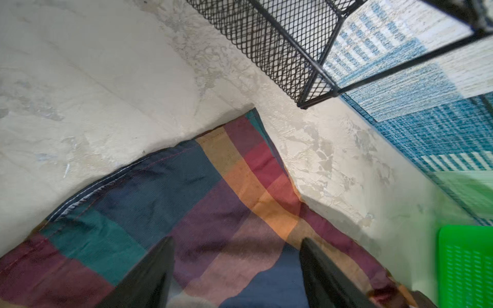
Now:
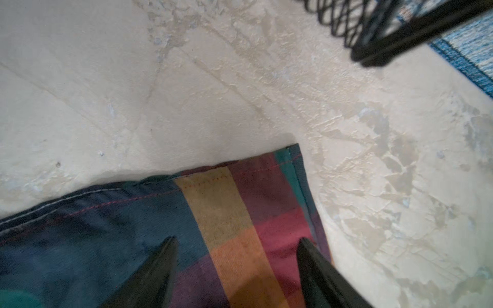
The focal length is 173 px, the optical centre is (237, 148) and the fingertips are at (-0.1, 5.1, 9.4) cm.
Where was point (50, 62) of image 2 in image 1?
[141, 93]
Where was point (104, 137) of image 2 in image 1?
[170, 136]
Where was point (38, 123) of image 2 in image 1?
[132, 127]
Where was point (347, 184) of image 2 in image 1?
[300, 166]
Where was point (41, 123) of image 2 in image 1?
[134, 128]
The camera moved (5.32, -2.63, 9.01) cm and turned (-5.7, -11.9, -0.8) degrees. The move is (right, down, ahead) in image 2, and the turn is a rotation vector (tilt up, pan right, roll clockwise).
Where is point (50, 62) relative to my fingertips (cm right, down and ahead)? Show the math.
Match in image 1: (141, 93)
Lens distortion: small
Without the rotation = (141, 93) rotated by (5.7, 11.9, 0.8) degrees = (182, 78)
Parallax in x = 182 − 50 = 132 px
Pixels from centre = 182 − 237 = -55 px
Depth = (focal length × move right − pixels from centre × move ahead) ÷ parallax = (173 × 5.32 − (-55) × 9.01) ÷ 132 = (920.36 − (-495.55)) ÷ 132 = 1415.91 ÷ 132 = 10.7 cm
Right of the camera ≈ -11.6 cm
Down from the camera ≈ -5.1 cm
Offset = (right, down, depth) − fingertips = (-11.6, -5.1, 10.7) − (-0.1, 5.1, 9.4) = (-11.5, -10.2, 1.3) cm
Is that point where the fingertips would close? no
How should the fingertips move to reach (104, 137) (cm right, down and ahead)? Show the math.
Match in image 1: (170, 136)
Lens distortion: small
Without the rotation = (170, 136) rotated by (5.7, 11.9, 0.8) degrees = (209, 119)
Parallax in x = 209 − 104 = 105 px
Pixels from centre = 209 − 237 = -28 px
Depth = (focal length × move right − pixels from centre × move ahead) ÷ parallax = (173 × 5.32 − (-28) × 9.01) ÷ 105 = (920.36 − (-252.28)) ÷ 105 = 1172.64 ÷ 105 = 11.2 cm
Right of the camera = (x − centre x) × depth ÷ focal length = (104 − 237) × 11.2 ÷ 173 = -8.6 cm
Down from the camera = (y − centre y) × depth ÷ focal length = (137 − 148) × 11.2 ÷ 173 = -0.7 cm
Offset = (right, down, depth) − fingertips = (-8.6, -0.7, 11.2) − (-0.1, 5.1, 9.4) = (-8.5, -5.8, 1.8) cm
Is that point where the fingertips would close? no
